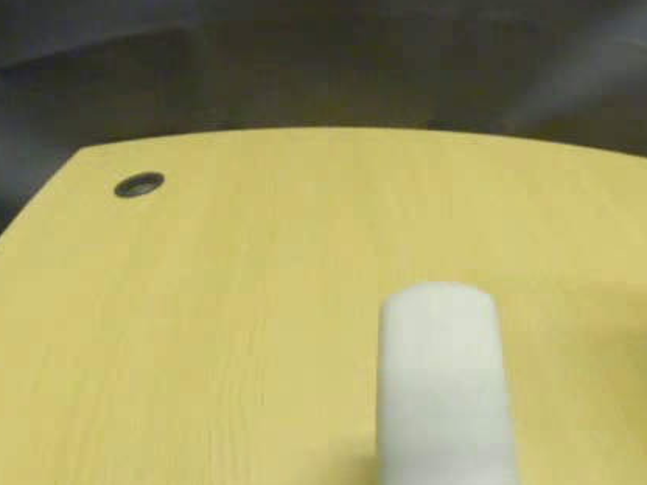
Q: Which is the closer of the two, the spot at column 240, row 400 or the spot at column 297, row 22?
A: Comparing how far the spot at column 240, row 400 and the spot at column 297, row 22 are from the camera, the nearer is the spot at column 240, row 400.
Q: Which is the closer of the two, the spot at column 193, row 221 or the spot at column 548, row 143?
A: Comparing how far the spot at column 193, row 221 and the spot at column 548, row 143 are from the camera, the nearer is the spot at column 193, row 221.
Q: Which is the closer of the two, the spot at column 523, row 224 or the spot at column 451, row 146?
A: Comparing how far the spot at column 523, row 224 and the spot at column 451, row 146 are from the camera, the nearer is the spot at column 523, row 224.
